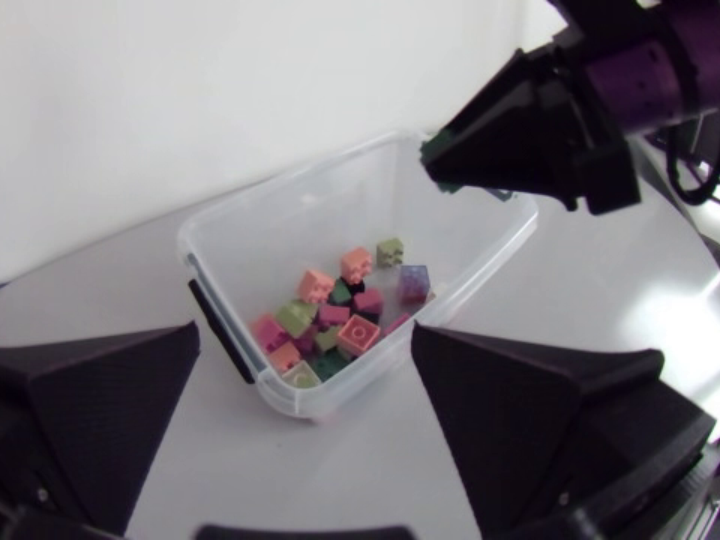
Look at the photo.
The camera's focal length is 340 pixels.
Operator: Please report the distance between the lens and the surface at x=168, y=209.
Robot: 0.531 meters
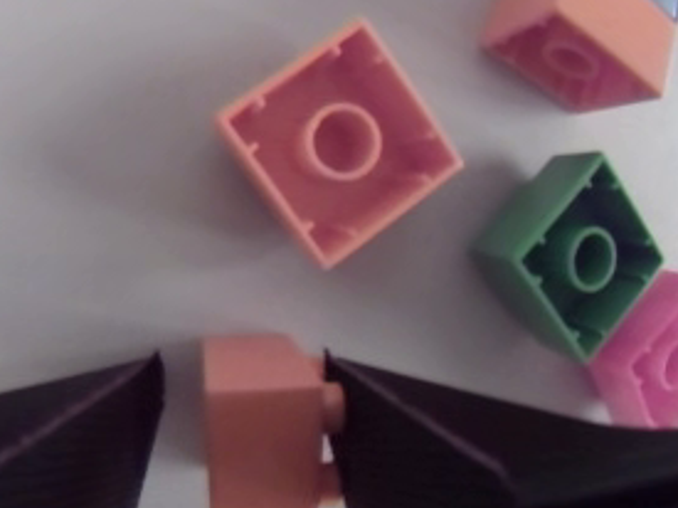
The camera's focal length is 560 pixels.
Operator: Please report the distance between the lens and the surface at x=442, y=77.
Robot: 0.118 meters
